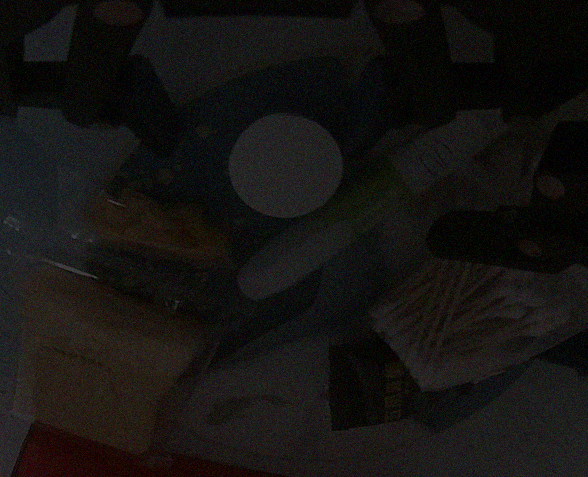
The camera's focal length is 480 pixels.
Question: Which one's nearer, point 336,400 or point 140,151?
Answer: Point 140,151

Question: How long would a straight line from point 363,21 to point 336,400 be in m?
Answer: 0.164 metres

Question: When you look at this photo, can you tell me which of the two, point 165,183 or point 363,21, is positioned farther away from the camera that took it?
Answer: Point 165,183

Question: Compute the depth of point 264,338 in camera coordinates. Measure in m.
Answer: 0.221 metres

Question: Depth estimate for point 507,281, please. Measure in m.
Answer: 0.151 metres

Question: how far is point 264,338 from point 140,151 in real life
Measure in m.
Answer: 0.105 metres

